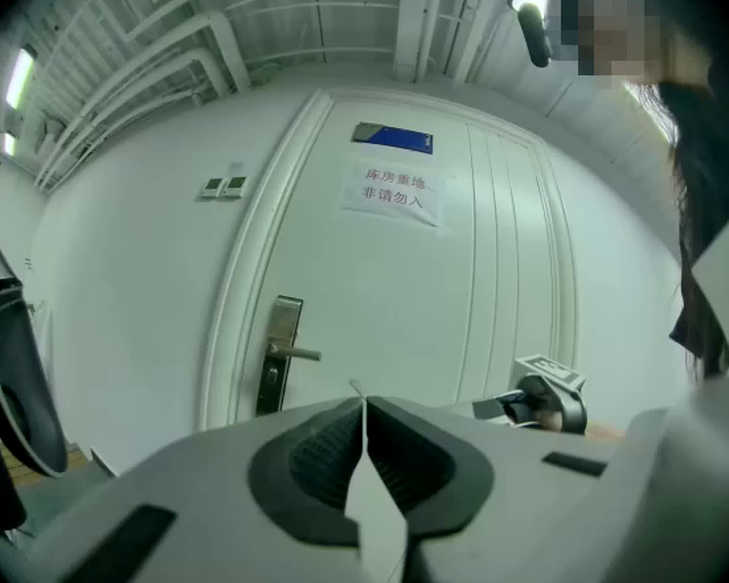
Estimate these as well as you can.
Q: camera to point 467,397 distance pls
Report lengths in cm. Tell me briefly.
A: The camera is separated from point 467,397 by 44.4 centimetres.
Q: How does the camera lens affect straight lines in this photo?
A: The wide-angle lens makes straight lines look curved, especially towards the edges.
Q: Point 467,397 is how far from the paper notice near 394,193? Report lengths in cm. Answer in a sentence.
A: The actual distance between the paper notice near 394,193 and point 467,397 is close to 60.3 centimetres.
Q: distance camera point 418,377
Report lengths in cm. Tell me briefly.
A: The image puts point 418,377 at a depth of 45.8 centimetres.
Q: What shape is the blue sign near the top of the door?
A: Rectangular
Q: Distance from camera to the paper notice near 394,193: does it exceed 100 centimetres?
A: No.
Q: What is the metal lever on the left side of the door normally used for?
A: Opening the door
